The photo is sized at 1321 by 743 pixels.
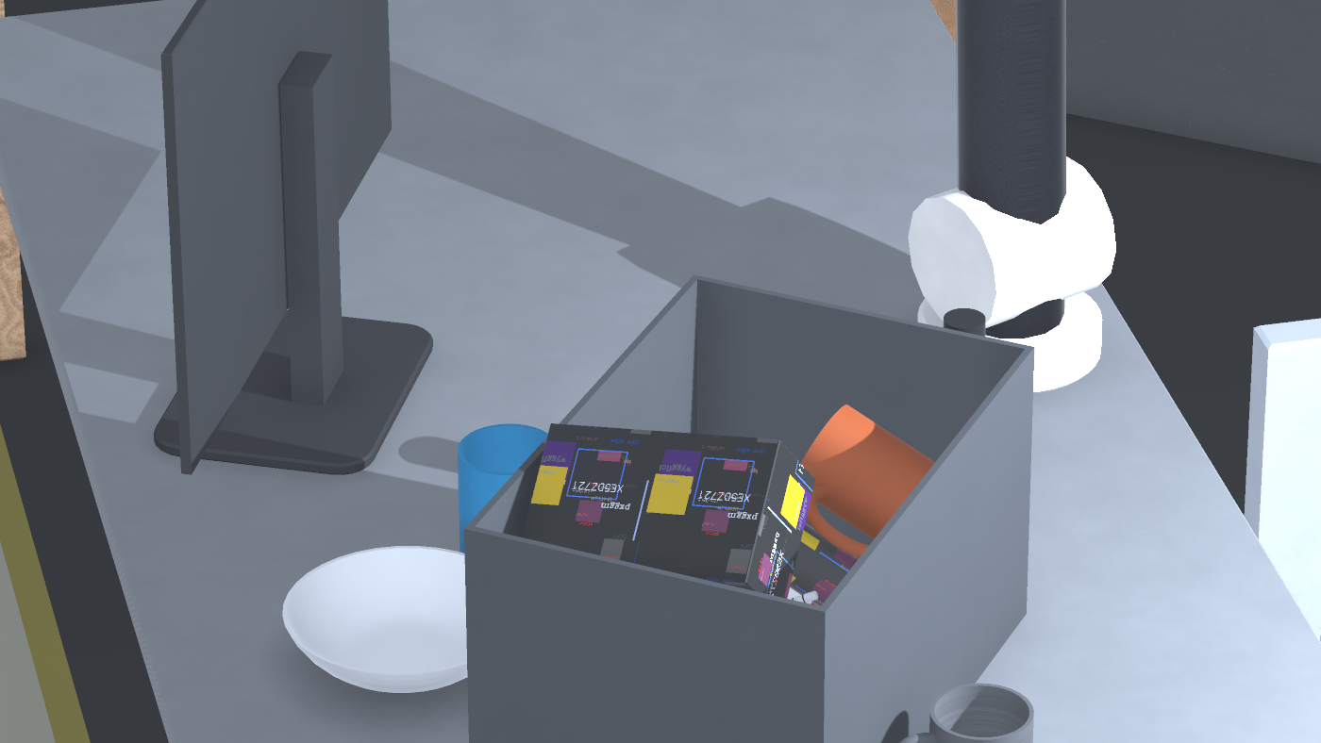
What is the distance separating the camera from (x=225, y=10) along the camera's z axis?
441.3 centimetres

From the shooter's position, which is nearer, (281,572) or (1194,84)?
(281,572)

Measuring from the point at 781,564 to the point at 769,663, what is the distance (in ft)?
0.298

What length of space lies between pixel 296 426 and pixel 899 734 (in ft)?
2.114

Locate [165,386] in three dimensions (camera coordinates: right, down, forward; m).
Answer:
(-0.377, 0.011, 4.750)

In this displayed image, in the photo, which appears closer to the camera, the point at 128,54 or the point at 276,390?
the point at 276,390

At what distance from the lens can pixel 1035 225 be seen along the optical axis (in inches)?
184.75

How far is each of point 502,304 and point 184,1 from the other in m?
0.601

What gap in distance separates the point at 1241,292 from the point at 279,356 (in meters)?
2.016

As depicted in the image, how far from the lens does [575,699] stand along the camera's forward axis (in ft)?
13.691

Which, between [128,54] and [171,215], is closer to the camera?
[171,215]

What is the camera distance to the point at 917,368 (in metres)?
4.396

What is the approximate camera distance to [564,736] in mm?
4192

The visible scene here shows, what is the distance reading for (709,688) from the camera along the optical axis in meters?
4.122

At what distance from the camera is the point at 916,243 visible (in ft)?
15.565

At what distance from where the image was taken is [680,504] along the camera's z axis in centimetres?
415.1

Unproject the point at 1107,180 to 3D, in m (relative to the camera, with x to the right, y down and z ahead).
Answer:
(0.486, -0.208, 6.786)
